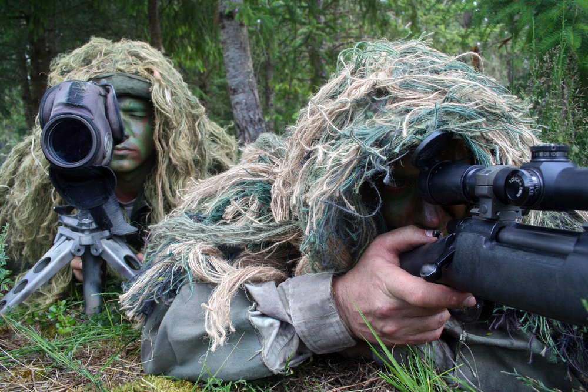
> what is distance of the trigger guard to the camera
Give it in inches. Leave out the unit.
31
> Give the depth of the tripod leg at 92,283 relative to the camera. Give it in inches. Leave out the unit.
46
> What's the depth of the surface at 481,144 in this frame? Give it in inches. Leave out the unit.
33
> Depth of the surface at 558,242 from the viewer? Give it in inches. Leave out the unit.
27
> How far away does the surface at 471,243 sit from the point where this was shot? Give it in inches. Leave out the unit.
30
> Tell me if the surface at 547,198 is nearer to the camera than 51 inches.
Yes.
